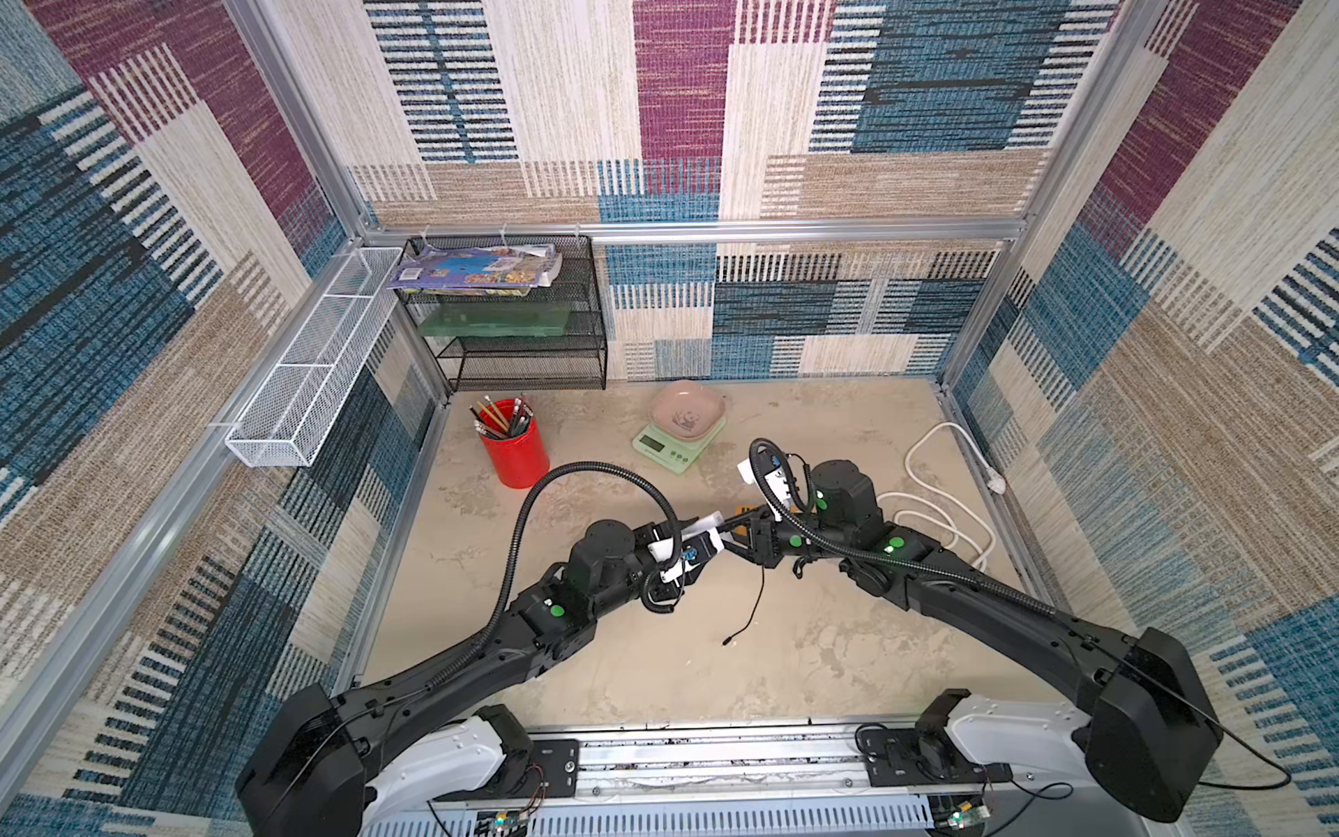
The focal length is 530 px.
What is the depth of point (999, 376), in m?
1.083
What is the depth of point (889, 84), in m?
0.792
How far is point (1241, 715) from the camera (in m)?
0.635
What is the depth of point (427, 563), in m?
0.966
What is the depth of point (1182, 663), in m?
0.430
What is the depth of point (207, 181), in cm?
65.0
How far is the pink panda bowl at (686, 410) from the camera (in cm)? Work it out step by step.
True size ≈ 15.7 cm
Edge pixels: (649, 410), (723, 410)
Size in the image = 723 − 649 = 74 px
Distance from the camera = focal length × true size / size in the image = 530 × 15.7 / 74 = 112.4 cm
